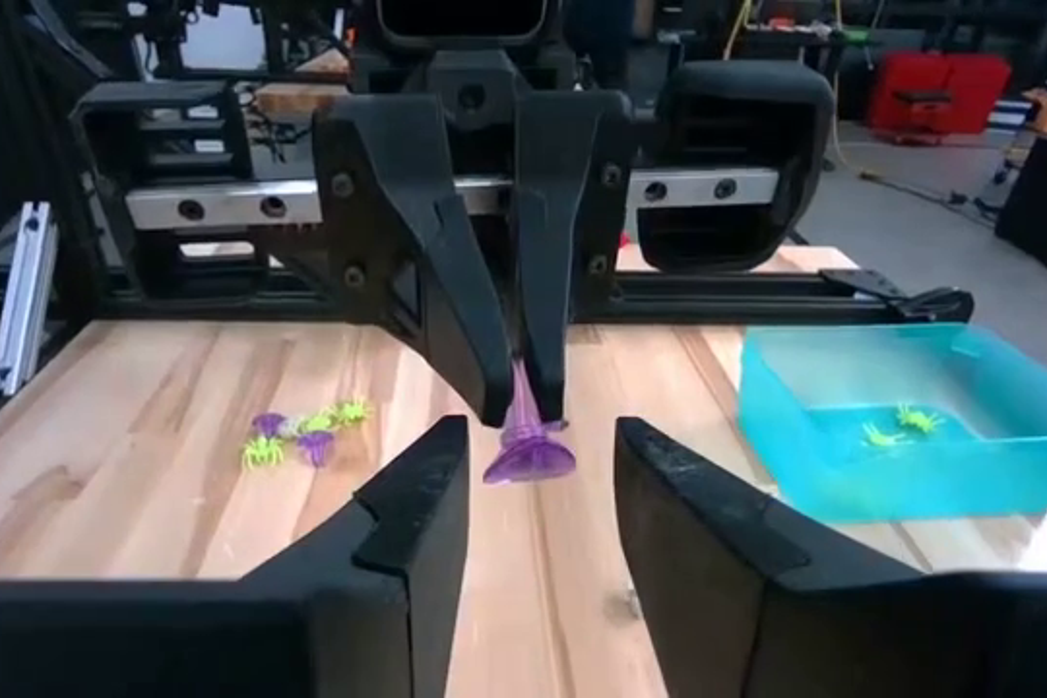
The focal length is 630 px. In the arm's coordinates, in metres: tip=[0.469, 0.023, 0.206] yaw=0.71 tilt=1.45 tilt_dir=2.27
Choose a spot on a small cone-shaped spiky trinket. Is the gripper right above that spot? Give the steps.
Small cone-shaped spiky trinket: pixel (528, 452)
Going straight down, the gripper lands at: (556, 451)
Gap right in the image: about -0.005 m
Gap up in the image: about -0.006 m
Image right, in the arm's axes = (cos(yaw), sin(yaw)) = (cos(0.71), sin(0.71)) = (0.758, 0.652)
Image up, in the arm's axes = (-sin(yaw), cos(yaw)) = (-0.652, 0.758)
Move = gap right * image right + gap up * image up = -0.005 * (0.758, 0.652) + (-0.006) * (-0.652, 0.758) = (0.000, -0.008) m
Target = tip + move = (0.469, 0.023) + (0.000, -0.008) = (0.469, 0.015) m
Length of the move = sqrt(0.000^2 + (-0.008)^2) = 0.008 m
Lined up (within 0.02 m)? 0.008 < 0.02, so yes
